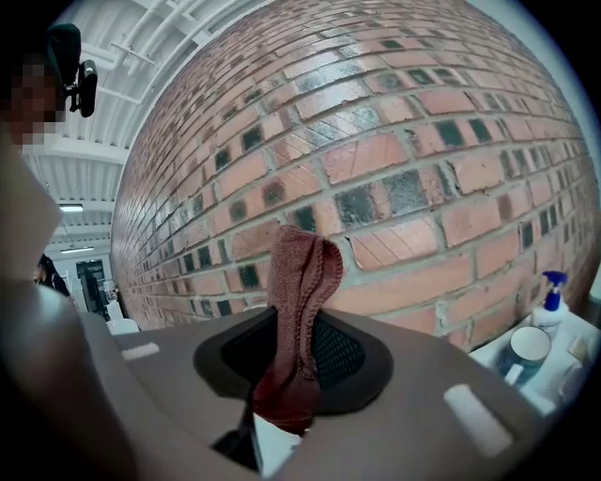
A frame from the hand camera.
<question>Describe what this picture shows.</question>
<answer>A wide-angle view shows a reddish-brown cloth at a gripper in front of a brick wall, with a mug and a blue-topped pump bottle on a white surface to the right and part of a person on the left.</answer>
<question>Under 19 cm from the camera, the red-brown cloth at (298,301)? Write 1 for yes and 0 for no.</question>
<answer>1</answer>
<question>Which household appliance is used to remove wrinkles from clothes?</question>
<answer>An iron</answer>
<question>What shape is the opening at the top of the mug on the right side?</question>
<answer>Round</answer>
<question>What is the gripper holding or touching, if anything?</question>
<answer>A reddish-brown cloth</answer>
